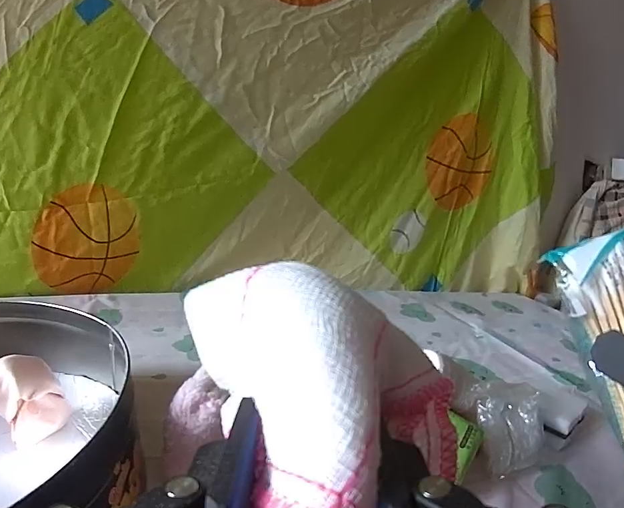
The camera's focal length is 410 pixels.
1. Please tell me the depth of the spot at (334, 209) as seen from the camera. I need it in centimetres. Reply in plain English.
I'd estimate 57.7 centimetres.
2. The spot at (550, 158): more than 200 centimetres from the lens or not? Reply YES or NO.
NO
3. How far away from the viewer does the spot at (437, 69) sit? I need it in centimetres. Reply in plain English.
It's 55.9 centimetres away.
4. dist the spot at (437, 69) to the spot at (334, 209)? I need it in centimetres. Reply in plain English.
That's roughly 27.4 centimetres.
